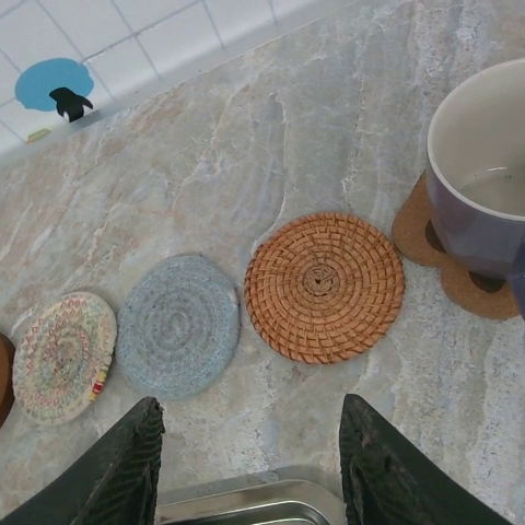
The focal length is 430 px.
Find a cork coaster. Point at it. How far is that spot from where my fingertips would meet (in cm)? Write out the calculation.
Where the fingertips would meet: at (250, 419), depth: about 9.5 cm
Cork coaster: at (417, 224), depth: about 27.8 cm
Ahead = object depth - fingertip depth = 27.8 - 9.5 = 18.3 cm
Right of the fingertips: about 11.3 cm
Down from the fingertips: about -6.0 cm
Distance = sqrt(ahead^2 + right^2 + down^2) = sqrt(18.3^2 + 11.3^2 + (-6.0)^2) = 22.3 cm
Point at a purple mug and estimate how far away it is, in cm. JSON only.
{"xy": [511, 175], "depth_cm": 26.0}
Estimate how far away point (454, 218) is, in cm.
20.5
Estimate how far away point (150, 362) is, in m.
0.312
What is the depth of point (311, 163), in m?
0.335
